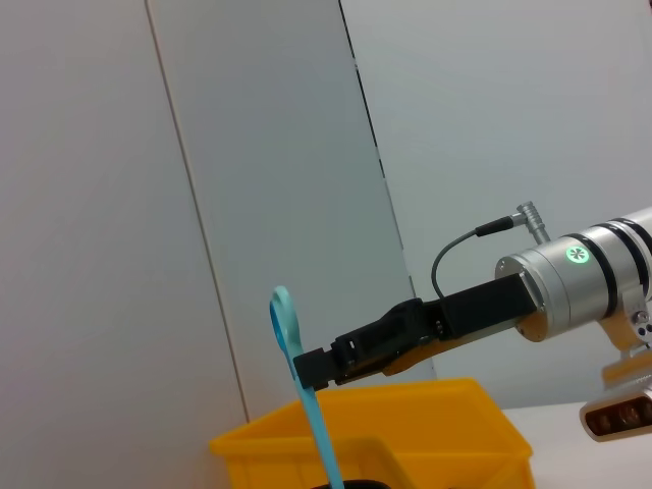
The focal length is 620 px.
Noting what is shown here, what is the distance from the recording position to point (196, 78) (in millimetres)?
639

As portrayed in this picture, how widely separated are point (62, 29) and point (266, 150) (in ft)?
0.821

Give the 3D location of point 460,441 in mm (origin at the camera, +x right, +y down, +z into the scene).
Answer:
(117, 162, 518)

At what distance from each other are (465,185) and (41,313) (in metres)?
0.609

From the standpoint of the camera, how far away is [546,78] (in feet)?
2.748

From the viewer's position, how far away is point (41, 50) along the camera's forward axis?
0.500m

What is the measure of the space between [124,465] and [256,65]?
0.462 meters

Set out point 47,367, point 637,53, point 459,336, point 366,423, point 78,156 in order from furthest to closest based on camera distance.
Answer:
1. point 637,53
2. point 366,423
3. point 78,156
4. point 47,367
5. point 459,336

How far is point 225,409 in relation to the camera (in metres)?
0.567

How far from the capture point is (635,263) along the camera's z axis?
1.208ft

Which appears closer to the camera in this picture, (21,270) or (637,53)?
(21,270)

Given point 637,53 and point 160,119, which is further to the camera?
point 637,53

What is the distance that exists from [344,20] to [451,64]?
0.180 meters

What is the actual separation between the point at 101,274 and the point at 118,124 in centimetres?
13.8

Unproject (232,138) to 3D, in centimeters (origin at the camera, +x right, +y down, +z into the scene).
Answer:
(-9.2, -11.6, 66.4)

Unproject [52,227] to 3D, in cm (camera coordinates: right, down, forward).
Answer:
(-20.1, -1.4, 47.2)

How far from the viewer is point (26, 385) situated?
431mm

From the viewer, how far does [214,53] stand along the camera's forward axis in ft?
2.209

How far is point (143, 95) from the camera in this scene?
22.62 inches

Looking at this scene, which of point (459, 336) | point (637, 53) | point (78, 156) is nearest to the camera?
point (459, 336)

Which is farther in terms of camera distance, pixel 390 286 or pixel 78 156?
pixel 390 286

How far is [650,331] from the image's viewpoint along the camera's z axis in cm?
37.8

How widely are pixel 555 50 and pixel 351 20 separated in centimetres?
29.4
